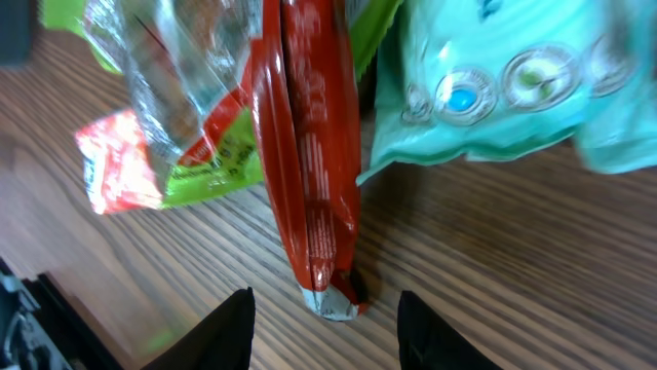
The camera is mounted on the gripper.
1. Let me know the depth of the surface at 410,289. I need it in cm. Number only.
12
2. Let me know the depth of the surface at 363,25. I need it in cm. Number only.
9
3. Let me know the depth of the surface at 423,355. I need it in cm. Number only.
7
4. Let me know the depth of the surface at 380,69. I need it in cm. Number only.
10
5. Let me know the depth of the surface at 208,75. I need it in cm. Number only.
12
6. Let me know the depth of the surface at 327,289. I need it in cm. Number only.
12
